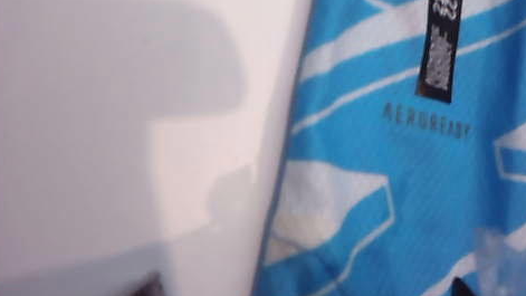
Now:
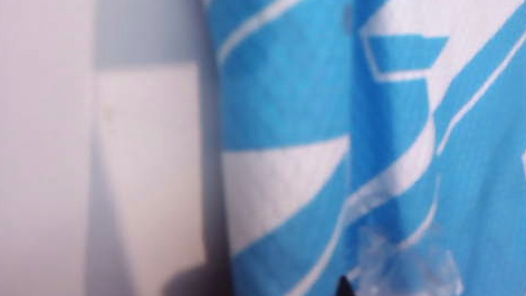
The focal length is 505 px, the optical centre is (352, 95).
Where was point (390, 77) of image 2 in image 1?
[511, 177]
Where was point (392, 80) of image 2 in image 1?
[513, 180]
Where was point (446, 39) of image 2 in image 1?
out of view
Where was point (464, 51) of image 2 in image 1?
out of view
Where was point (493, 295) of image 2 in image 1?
out of view
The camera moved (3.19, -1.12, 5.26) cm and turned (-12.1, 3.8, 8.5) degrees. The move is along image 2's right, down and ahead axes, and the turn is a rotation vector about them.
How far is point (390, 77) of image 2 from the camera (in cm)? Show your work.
Same point in image 1: (511, 177)
Lens distortion: small
Without the rotation = (511, 177) rotated by (12.1, -3.8, -8.5) degrees = (476, 48)
Disparity in x = 476 − 390 = 86 px
Pixels from centre = 476 − 352 = 124 px
Depth = (focal length × move right − pixels from centre × move ahead) / disparity = (505 × 3.19 − 124 × 5.26) / 86 = (1610.95 − 652.24) / 86 = 958.71 / 86 = 11.1 cm
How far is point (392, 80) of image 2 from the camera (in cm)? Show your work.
Same point in image 1: (513, 180)
Lens distortion: small
Without the rotation = (513, 180) rotated by (12.1, -3.8, -8.5) degrees = (478, 51)
Disparity in x = 478 − 392 = 86 px
Pixels from centre = 478 − 352 = 126 px
Depth = (focal length × move right − pixels from centre × move ahead) / disparity = (505 × 3.19 − 126 × 5.26) / 86 = (1610.95 − 662.76) / 86 = 948.19 / 86 = 11.0 cm
